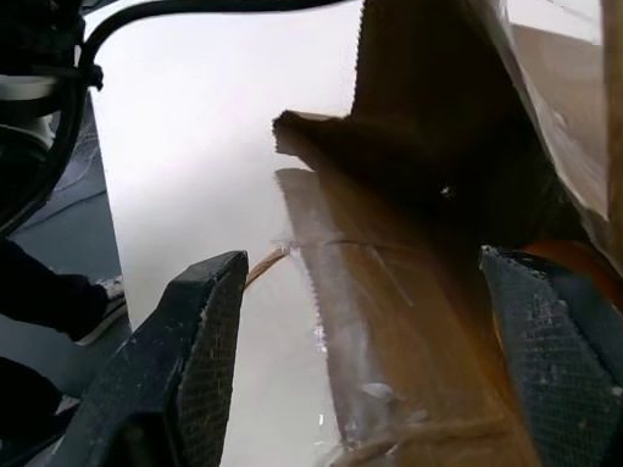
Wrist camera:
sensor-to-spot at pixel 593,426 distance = 2.5 in
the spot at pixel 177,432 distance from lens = 2.4 in
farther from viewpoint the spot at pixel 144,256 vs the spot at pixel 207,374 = the spot at pixel 144,256
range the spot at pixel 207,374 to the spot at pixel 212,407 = 0.2 in
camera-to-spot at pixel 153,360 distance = 2.5 in
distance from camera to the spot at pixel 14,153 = 8.3 in
